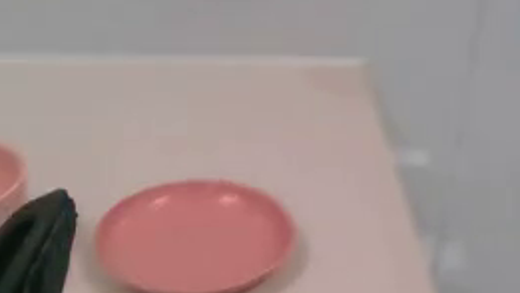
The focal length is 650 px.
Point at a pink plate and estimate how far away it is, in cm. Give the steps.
Pixel: (196, 238)
Endpoints: (96, 240), (293, 240)
Span in the image = 293 - 96 = 197 px
Physical span ~ 16.7 cm
Depth = focal length * physical span / span in the image = 650 * 16.7 / 197 = 55.1 cm
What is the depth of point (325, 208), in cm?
61.8
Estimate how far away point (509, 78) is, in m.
0.995
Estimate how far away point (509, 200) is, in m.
1.127
